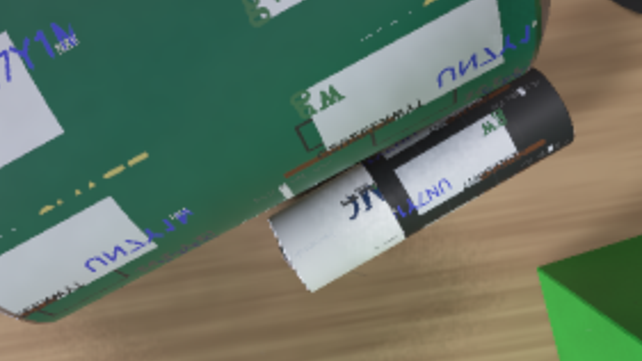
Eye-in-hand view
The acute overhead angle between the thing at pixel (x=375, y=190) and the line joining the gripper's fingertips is 31 deg.
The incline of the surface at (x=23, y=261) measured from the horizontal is 35 deg.
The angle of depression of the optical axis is 80 deg.
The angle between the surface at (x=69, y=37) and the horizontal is 9 deg.
